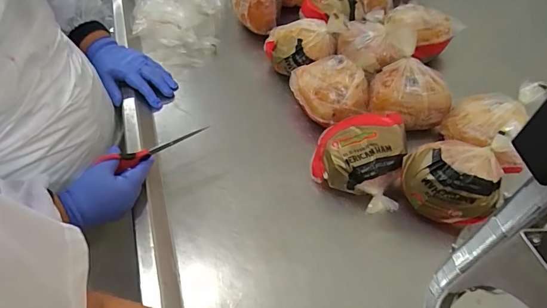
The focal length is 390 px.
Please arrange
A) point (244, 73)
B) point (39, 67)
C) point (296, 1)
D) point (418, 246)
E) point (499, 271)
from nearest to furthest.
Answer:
point (499, 271), point (39, 67), point (418, 246), point (244, 73), point (296, 1)

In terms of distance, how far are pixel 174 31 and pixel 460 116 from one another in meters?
0.579

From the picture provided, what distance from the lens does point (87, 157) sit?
2.044ft

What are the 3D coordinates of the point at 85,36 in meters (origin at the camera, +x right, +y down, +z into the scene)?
(-0.351, -0.219, 0.727)

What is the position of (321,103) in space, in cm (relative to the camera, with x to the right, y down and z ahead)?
(8.4, -8.8, 67.6)

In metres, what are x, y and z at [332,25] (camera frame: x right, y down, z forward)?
(0.109, -0.237, 0.720)

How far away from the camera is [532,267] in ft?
0.829

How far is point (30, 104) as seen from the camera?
0.523m

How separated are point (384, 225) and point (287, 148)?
0.213 metres

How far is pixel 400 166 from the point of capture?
61.0 cm

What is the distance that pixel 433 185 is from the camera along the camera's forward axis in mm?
558

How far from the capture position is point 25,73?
1.682 ft

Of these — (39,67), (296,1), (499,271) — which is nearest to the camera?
(499,271)

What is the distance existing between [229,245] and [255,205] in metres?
0.082

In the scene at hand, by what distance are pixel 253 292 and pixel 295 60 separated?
0.436 m

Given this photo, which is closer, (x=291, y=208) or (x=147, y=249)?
(x=147, y=249)

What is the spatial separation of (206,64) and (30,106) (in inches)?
14.79

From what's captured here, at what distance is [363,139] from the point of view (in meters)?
0.613

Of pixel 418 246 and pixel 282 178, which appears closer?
pixel 418 246

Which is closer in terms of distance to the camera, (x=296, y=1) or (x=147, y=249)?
(x=147, y=249)

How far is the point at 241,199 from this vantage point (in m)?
0.639

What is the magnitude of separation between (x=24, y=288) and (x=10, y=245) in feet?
0.088

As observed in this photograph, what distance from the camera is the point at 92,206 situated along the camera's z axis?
559 millimetres
